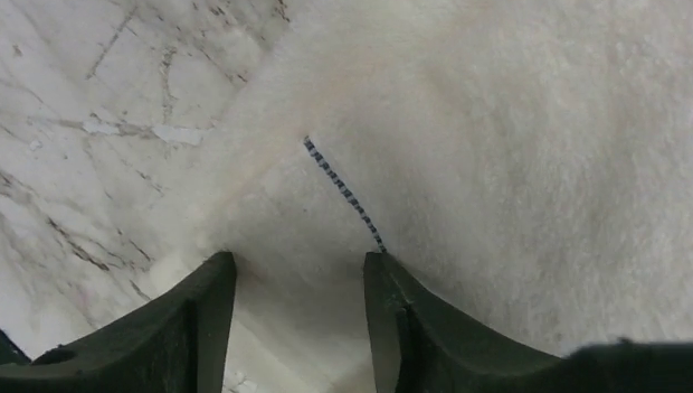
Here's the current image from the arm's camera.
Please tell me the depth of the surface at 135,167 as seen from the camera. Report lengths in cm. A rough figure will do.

17 cm

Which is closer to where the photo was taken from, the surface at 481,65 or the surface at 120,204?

the surface at 481,65

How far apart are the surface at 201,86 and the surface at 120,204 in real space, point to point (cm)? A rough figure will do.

6 cm

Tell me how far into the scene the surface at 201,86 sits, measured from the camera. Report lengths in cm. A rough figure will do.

16 cm

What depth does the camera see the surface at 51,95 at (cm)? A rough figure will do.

17 cm

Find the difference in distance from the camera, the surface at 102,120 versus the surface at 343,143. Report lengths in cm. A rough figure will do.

3 cm

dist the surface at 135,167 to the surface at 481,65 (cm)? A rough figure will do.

12 cm

